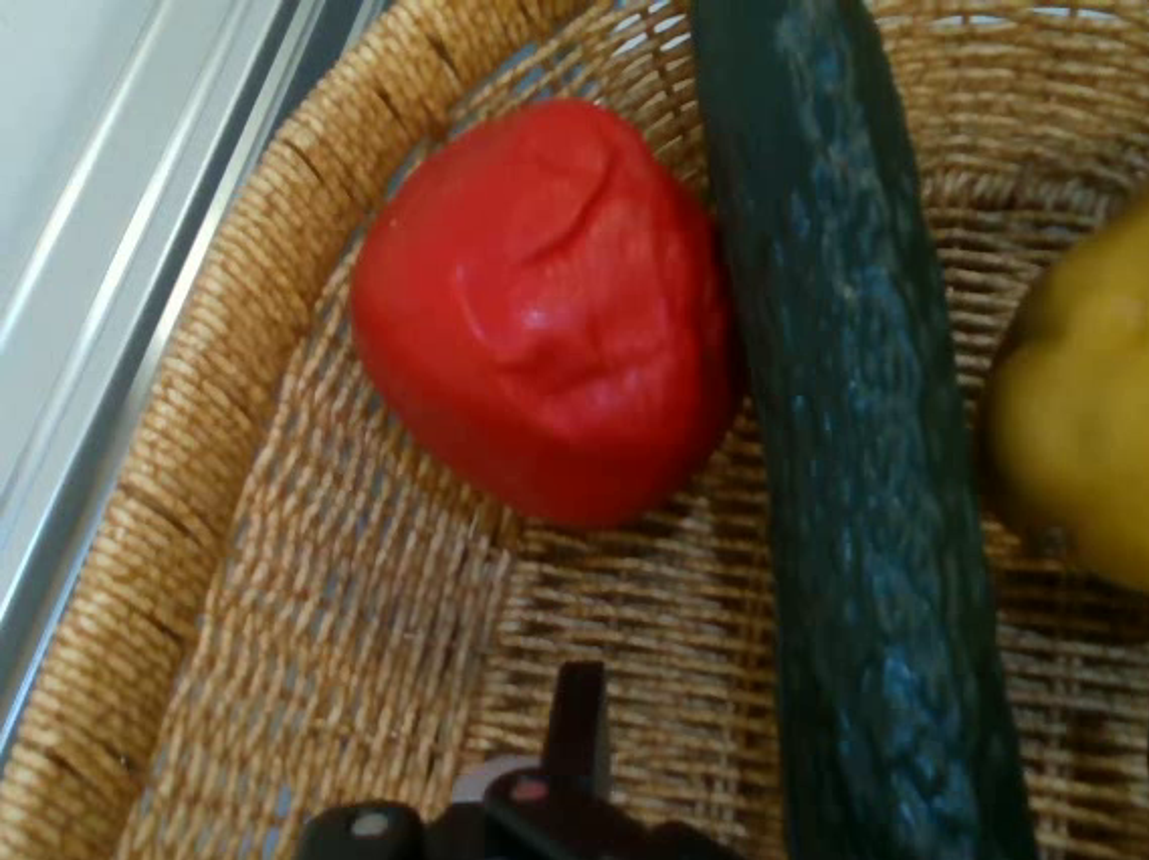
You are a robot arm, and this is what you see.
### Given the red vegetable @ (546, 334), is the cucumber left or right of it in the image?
Right.

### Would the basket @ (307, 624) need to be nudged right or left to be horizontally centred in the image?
Right.

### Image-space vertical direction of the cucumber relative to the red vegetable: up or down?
Down.

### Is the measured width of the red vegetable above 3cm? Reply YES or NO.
YES.

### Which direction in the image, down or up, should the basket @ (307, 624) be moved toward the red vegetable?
Up.

